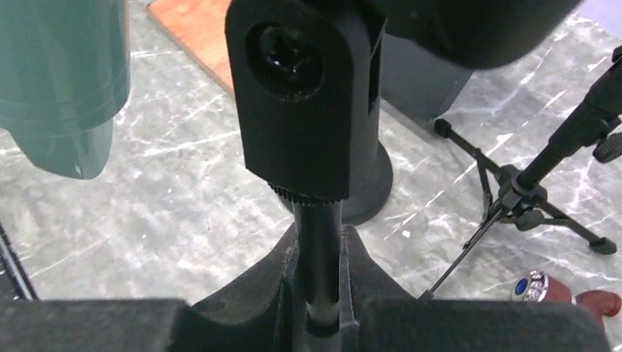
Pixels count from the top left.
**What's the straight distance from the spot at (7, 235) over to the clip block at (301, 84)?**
35.5 cm

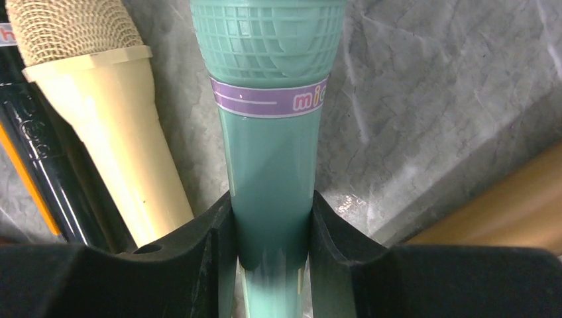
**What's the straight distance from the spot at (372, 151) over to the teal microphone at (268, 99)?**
7.8 cm

